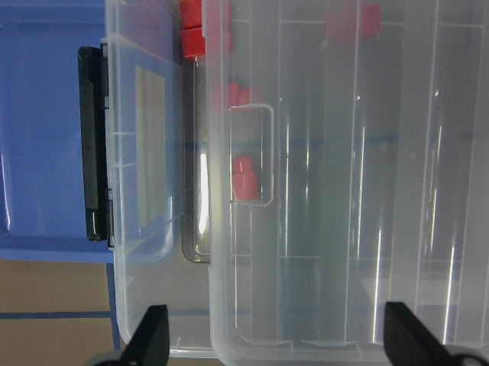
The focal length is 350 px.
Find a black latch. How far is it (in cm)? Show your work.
Position in the image: (92, 57)
Edges: (92, 48), (99, 240)
Apparent span = sqrt((99 - 92)**2 + (240 - 48)**2) = 192 px
Physical span ~ 17.4 cm
Distance = focal length * physical span / apparent span = 350 * 17.4 / 192 = 31.7 cm
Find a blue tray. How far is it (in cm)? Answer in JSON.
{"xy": [43, 33], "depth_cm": 44.6}
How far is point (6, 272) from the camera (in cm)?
50.0
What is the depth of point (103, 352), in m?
0.52
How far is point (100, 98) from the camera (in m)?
0.32
